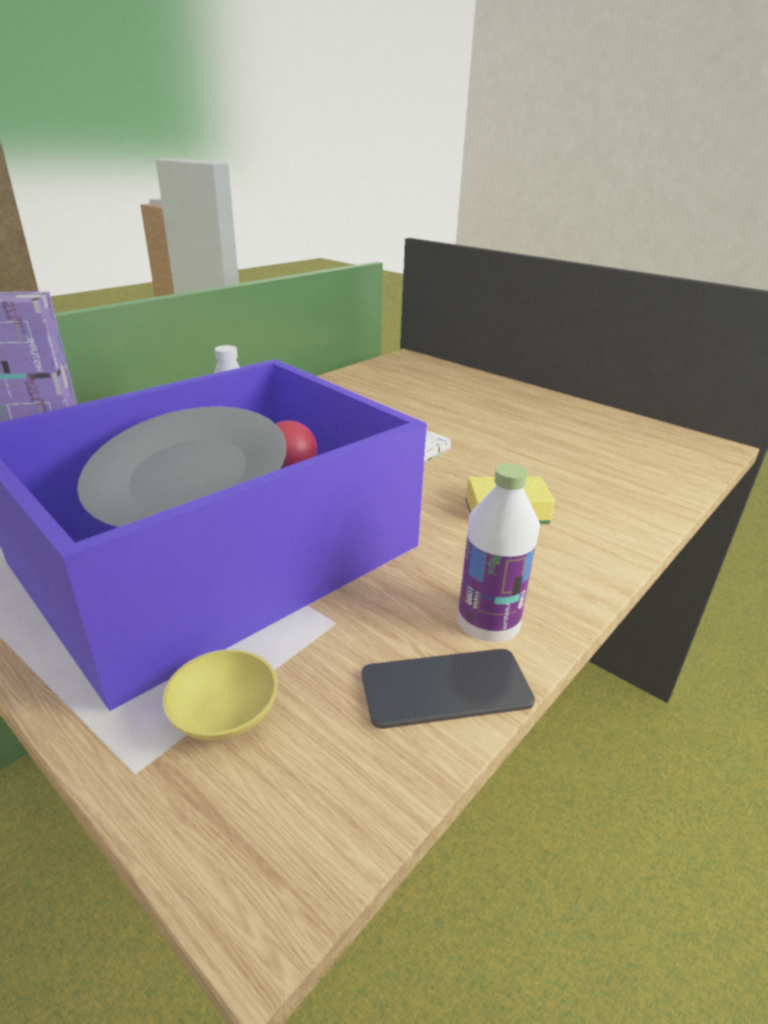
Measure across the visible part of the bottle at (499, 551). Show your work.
True span ~ 6.7 cm
Endpoints: (465, 547), (533, 556)
Apparent span = sqrt((533 - 465)**2 + (556 - 547)**2) = 69 px
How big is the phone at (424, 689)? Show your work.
True span ~ 15.5 cm
Endpoints: (366, 697), (524, 676)
Apparent span = sqrt((524 - 366)**2 + (697 - 676)**2) = 159 px
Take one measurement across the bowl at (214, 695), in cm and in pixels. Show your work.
True span ~ 9.6 cm
Endpoints: (164, 695), (275, 695)
Apparent span = 275 - 164 = 111 px
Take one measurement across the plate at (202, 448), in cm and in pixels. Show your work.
True span ~ 22.1 cm
Endpoints: (78, 493), (273, 423)
Apparent span = sqrt((273 - 78)**2 + (493 - 423)**2) = 207 px
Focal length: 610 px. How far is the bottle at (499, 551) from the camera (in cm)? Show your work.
Depth = focal length * true span / apparent span = 610 * 6.7 / 69 = 59.2 cm
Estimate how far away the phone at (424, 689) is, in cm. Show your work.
Depth = focal length * true span / apparent span = 610 * 15.5 / 159 = 59.5 cm
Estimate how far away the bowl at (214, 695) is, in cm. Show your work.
Depth = focal length * true span / apparent span = 610 * 9.6 / 111 = 52.8 cm
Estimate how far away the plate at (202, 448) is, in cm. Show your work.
Depth = focal length * true span / apparent span = 610 * 22.1 / 207 = 65.1 cm
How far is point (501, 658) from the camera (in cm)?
61.1
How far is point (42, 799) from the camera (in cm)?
116.1
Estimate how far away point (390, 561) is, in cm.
75.9
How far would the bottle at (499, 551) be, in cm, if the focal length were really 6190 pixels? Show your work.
Depth = focal length * true span / apparent span = 6190 * 6.7 / 69 = 601.1 cm
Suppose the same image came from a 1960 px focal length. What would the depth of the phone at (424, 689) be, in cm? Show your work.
Depth = focal length * true span / apparent span = 1960 * 15.5 / 159 = 191.1 cm
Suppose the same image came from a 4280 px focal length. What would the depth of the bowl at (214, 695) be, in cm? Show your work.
Depth = focal length * true span / apparent span = 4280 * 9.6 / 111 = 370.2 cm
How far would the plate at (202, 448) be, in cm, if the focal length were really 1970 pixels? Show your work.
Depth = focal length * true span / apparent span = 1970 * 22.1 / 207 = 210.3 cm
